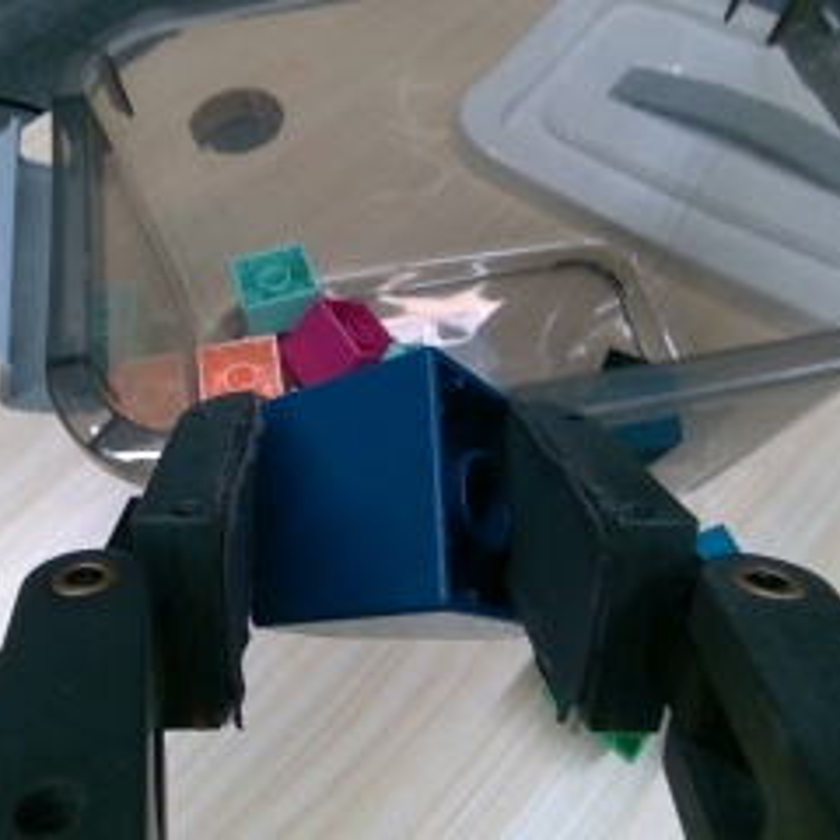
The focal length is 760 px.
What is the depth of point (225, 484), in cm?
8.3
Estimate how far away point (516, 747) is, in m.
0.25
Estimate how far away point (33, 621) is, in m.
0.07
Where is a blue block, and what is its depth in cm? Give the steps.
Pixel: (383, 512)
Opposite edges: (375, 367), (382, 618)
Apparent size = √((382 − 375)² + (618 − 367)²) = 251 px
Actual size ≈ 3.1 cm
Depth = focal length × actual size / apparent size = 760 × 3.1 / 251 = 9.4 cm
